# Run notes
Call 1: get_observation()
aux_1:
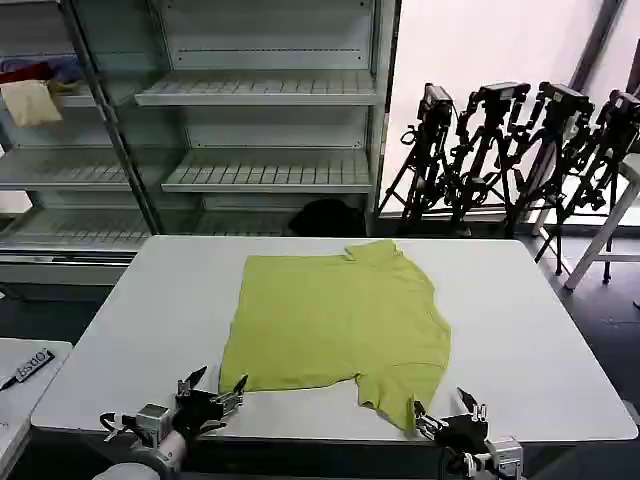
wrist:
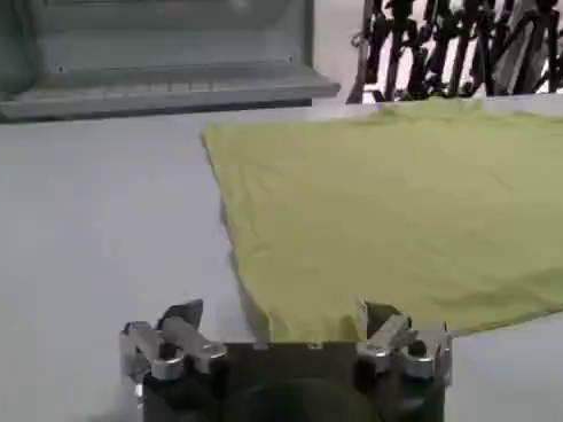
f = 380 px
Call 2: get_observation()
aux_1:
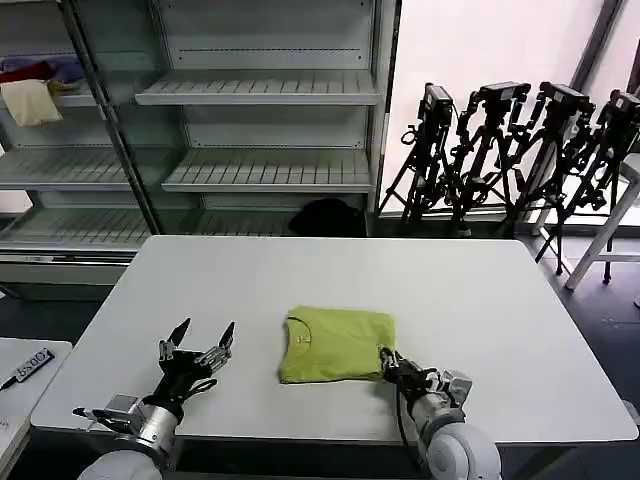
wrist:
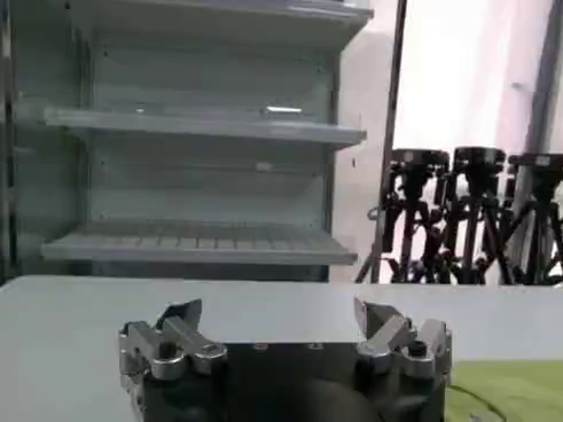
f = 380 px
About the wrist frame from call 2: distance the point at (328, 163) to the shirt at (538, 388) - 1143 mm.
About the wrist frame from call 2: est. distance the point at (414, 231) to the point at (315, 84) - 652 mm.
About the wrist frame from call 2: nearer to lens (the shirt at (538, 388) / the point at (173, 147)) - The shirt at (538, 388).
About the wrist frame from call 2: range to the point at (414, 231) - 1312 mm.
